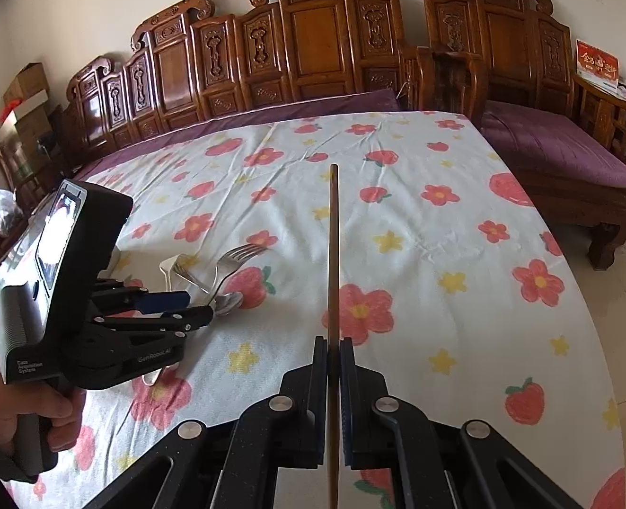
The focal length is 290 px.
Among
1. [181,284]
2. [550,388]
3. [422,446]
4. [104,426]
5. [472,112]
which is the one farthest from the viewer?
[472,112]

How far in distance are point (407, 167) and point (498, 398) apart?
30.7 cm

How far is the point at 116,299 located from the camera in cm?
19.0

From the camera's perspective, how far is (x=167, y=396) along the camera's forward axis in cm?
19.5

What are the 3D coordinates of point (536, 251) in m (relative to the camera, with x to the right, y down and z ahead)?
(0.223, -0.008, 0.230)

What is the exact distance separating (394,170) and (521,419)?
12.65 inches

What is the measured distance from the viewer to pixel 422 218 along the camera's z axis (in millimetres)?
289

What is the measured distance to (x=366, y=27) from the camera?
888 mm

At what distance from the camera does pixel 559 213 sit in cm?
58.6

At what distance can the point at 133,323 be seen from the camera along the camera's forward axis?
0.521 ft

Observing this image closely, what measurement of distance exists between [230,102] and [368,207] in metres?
1.15

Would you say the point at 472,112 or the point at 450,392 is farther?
the point at 472,112

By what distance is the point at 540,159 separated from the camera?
53.9 centimetres

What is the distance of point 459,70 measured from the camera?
1.981 ft

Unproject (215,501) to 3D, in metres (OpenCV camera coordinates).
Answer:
(-0.021, 0.049, 0.041)

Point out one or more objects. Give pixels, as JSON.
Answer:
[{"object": "thin brown wooden chopstick", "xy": [333, 249]}]

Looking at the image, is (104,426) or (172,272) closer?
(104,426)

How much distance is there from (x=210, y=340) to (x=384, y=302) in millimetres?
147
